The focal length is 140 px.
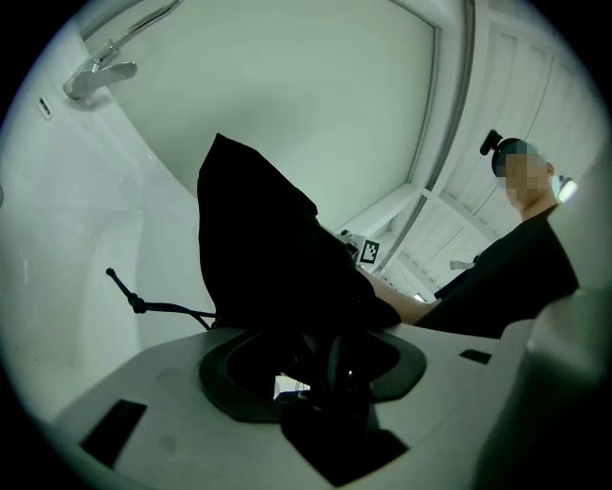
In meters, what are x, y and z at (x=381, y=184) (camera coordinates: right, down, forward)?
(0.632, -0.519, 1.112)

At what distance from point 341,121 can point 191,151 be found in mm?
627

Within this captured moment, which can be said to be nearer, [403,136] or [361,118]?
[361,118]

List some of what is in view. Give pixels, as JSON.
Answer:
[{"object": "bulky dark bag", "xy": [257, 250]}, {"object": "drawstring", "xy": [143, 307]}]

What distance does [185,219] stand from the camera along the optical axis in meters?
0.324

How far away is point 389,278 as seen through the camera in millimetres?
3303

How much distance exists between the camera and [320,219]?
98.1 cm

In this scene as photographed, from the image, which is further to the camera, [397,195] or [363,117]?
[397,195]

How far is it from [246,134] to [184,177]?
0.255 meters

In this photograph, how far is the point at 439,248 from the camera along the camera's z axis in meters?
1.726

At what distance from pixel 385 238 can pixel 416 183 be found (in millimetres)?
1004

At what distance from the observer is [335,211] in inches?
40.07

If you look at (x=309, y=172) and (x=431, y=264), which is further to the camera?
(x=431, y=264)

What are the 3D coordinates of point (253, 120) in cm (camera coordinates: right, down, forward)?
(-17.8, -41.3, 37.5)

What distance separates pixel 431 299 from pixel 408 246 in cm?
118.9

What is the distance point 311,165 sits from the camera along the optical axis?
638mm

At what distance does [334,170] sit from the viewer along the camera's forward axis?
74.0cm

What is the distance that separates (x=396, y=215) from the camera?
1884mm
